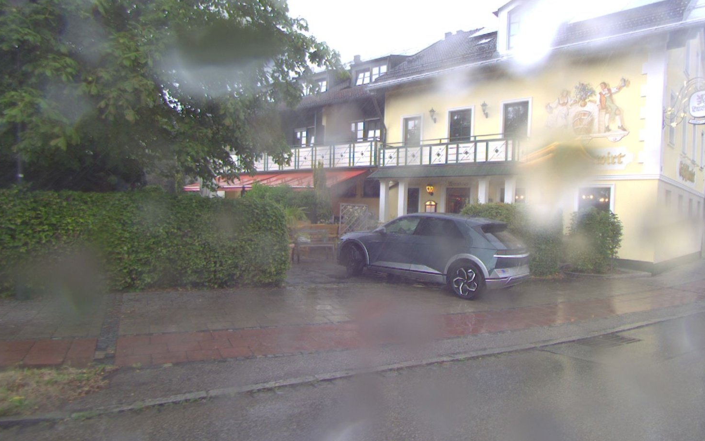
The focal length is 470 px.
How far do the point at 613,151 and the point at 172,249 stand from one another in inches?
515

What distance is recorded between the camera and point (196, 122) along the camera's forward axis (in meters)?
8.47

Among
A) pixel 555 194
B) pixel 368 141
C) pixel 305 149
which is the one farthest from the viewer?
pixel 305 149

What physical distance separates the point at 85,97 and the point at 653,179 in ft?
47.6

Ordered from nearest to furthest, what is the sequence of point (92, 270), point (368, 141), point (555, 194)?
point (92, 270)
point (555, 194)
point (368, 141)

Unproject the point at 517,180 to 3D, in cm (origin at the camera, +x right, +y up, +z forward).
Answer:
(589, 137, 1657)

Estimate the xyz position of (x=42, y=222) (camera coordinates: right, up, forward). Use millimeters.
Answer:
(-4705, -32, 7467)

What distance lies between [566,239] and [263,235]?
29.3ft

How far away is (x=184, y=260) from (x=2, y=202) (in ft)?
8.80

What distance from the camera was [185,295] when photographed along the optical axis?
8061mm

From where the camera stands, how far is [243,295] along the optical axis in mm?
8730

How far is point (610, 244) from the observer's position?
13783 millimetres

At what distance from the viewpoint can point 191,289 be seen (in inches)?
335

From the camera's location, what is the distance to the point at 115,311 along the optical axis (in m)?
7.54

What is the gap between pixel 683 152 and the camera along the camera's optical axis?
17725mm

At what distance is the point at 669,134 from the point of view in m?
15.3

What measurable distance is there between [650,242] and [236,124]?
492 inches

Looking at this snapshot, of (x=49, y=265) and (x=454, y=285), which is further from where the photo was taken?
(x=454, y=285)

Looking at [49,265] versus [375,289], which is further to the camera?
[375,289]

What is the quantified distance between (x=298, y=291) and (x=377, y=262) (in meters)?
2.45

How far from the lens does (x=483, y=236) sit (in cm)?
915

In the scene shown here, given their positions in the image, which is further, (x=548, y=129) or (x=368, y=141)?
(x=368, y=141)

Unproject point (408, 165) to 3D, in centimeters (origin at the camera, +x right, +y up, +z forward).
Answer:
(237, 221, 1976)
